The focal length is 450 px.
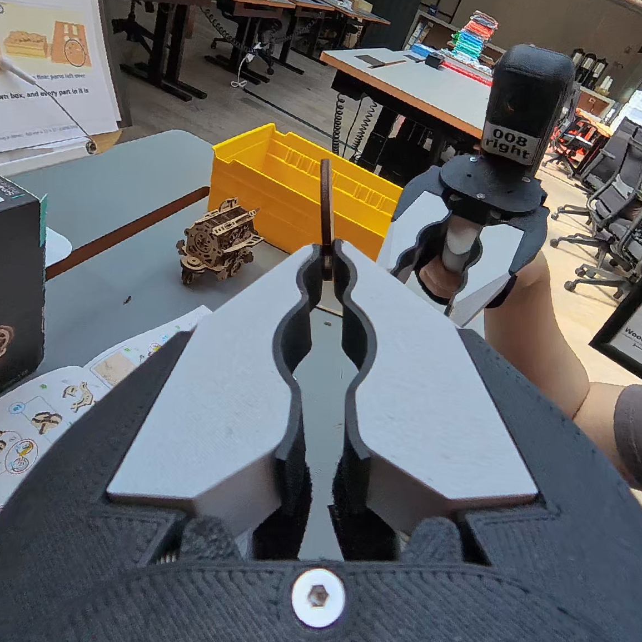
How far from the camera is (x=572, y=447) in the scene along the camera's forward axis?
0.072 m

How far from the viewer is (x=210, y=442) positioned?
0.075 m

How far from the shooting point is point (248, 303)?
10.5 cm

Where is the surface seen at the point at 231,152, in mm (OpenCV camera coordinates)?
(-133, -259, 660)

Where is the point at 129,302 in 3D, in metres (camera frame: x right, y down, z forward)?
(-0.204, -0.025, 0.487)

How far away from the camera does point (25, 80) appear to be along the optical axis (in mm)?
361

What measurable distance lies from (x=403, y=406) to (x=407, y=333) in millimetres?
20

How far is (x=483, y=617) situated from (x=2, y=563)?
0.059 metres

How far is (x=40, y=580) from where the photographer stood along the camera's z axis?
0.195ft

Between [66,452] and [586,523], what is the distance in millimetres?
77

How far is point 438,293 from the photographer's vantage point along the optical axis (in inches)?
13.45

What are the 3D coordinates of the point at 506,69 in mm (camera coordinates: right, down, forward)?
(111, -152, 252)

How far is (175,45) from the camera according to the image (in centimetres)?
302.9

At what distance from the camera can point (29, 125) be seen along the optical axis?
1.216ft

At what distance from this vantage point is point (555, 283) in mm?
3010
